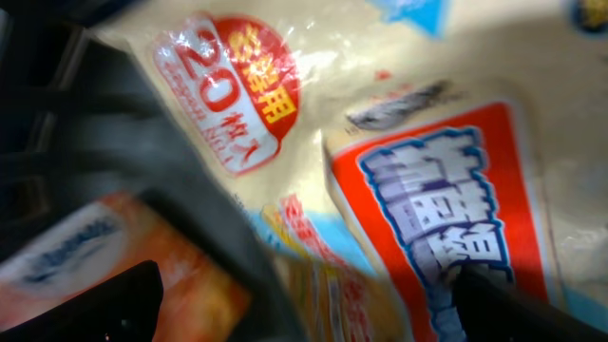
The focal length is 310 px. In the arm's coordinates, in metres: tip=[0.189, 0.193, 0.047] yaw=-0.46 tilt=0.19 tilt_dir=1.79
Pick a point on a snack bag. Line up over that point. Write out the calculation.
Snack bag: pixel (112, 237)
Going straight down, the gripper lands at: (305, 269)
Gap right in the picture ≈ -0.072 m
Gap up in the picture ≈ 0.003 m
Picture right, in the arm's axes = (cos(yaw), sin(yaw)) = (cos(-0.46), sin(-0.46)) = (0.896, -0.444)
Picture up, in the arm's axes = (-sin(yaw), cos(yaw)) = (0.444, 0.896)
Move = gap right × picture right + gap up × picture up = -0.072 × (0.896, -0.444) + 0.003 × (0.444, 0.896) = (-0.063, 0.035) m
Target = tip + move = (0.189, 0.193) + (-0.063, 0.035) = (0.126, 0.228) m
Length of the move = √((-0.063)² + 0.035²) = 0.072 m
Lined up already (within 0.02 m)? 0.072 ≥ 0.02, so no
